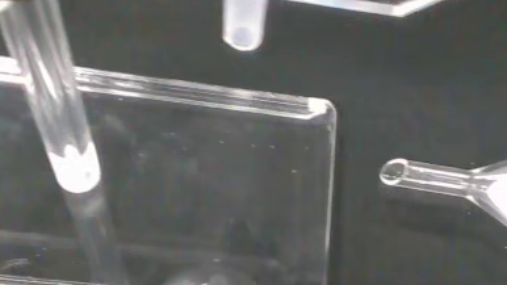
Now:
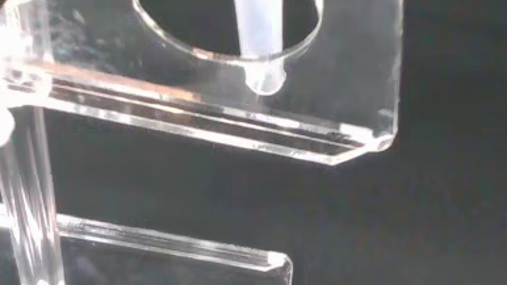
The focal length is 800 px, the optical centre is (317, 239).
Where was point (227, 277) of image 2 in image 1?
[266, 130]
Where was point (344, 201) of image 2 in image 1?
[389, 38]
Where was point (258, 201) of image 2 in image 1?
[294, 42]
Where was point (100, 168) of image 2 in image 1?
[119, 11]
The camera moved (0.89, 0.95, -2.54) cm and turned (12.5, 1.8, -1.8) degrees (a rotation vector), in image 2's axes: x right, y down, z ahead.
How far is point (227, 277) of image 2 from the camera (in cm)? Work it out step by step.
Match in image 1: (266, 130)
Lens distortion: small
Without the rotation = (266, 130) rotated by (-12.5, -1.8, 1.8) degrees = (242, 303)
Disparity in y = 303 - 277 = 26 px
Pixels from centre = 303 - 239 = 64 px
Depth = (focal length * move down - pixels from centre * move ahead) / disparity = (800 * 0.95 - 64 * (-2.54)) / 26 = (760 - (-162.56)) / 26 = 922.56 / 26 = 35.5 cm
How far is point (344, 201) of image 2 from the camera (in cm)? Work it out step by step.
Match in image 1: (389, 38)
Lens distortion: small
Without the rotation = (389, 38) rotated by (-12.5, -1.8, 1.8) degrees = (365, 219)
Disparity in x = 365 - 344 = 21 px
Pixels from centre = 365 - 317 = 48 px
Depth = (focal length * move right - pixels from centre * move ahead) / disparity = (800 * 0.89 - 48 * (-2.54)) / 21 = (712 - (-121.92)) / 21 = 833.92 / 21 = 39.7 cm
